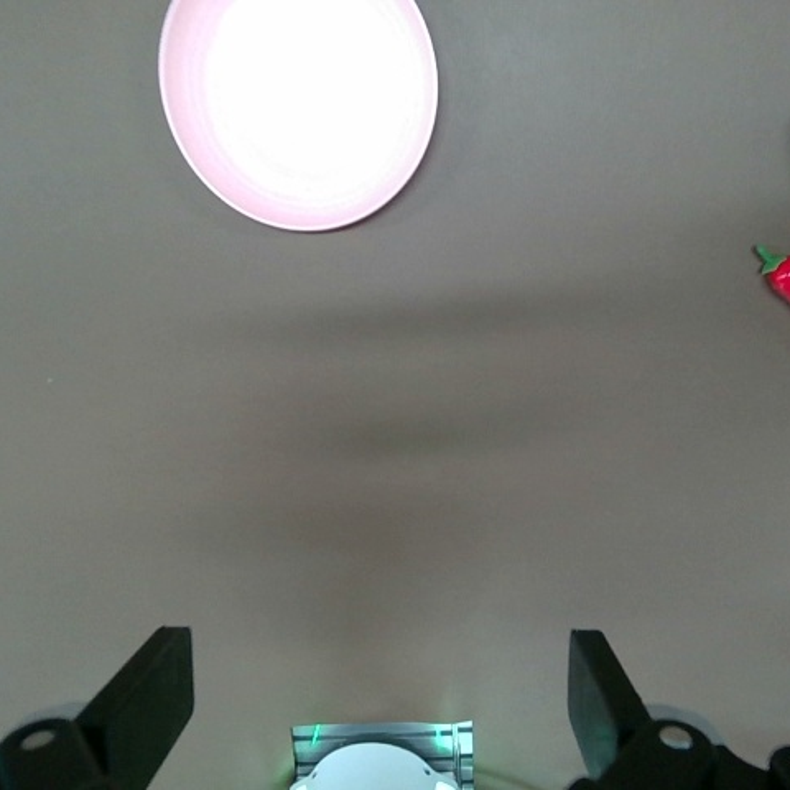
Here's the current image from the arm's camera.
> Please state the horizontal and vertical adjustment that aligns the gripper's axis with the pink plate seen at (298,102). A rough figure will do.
left: 0.08 m; up: 0.26 m
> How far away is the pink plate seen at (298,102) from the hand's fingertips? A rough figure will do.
approx 0.42 m
